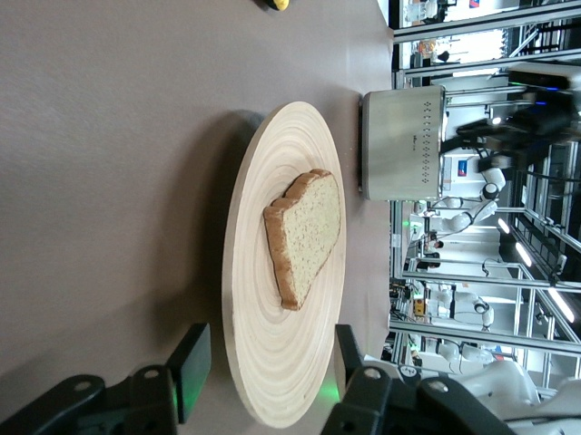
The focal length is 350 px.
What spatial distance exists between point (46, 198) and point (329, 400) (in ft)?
1.950

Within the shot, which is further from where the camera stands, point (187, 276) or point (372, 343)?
point (372, 343)

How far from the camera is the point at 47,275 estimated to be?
154 millimetres

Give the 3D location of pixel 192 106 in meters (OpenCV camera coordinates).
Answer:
(-0.070, -0.080, 0.244)

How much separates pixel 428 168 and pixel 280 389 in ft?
1.881

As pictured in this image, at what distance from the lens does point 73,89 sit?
0.162m

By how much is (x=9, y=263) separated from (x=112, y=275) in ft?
0.166

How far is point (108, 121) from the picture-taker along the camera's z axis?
180 mm

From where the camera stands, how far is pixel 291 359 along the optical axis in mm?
361

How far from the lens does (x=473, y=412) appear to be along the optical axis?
9.4cm

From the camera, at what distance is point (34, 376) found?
0.149 m

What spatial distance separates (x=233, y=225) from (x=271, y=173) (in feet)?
0.330

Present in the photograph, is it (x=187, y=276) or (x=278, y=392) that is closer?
(x=187, y=276)

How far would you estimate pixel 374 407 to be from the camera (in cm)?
9.3

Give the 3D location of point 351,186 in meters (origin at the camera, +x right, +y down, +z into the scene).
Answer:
(0.123, -0.074, 0.741)

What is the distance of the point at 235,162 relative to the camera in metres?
0.301

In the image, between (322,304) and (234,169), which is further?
(322,304)

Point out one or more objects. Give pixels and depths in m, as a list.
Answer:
- toast [309,231]: 0.370 m
- plate [290,154]: 0.342 m
